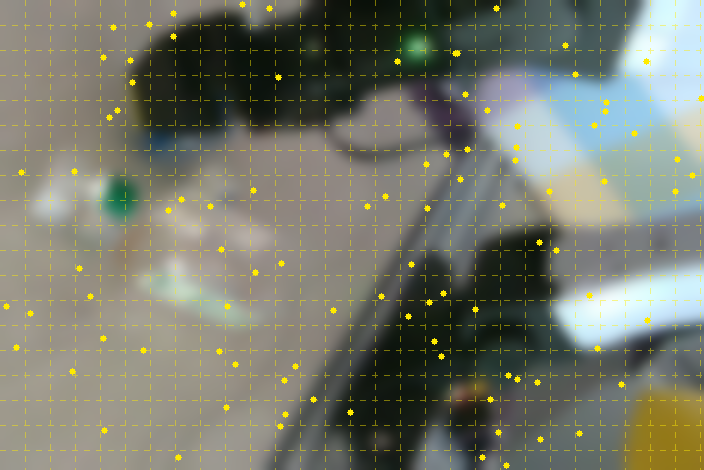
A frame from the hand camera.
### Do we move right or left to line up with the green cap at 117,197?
Left.

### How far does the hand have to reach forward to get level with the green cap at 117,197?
About 26.6 cm.

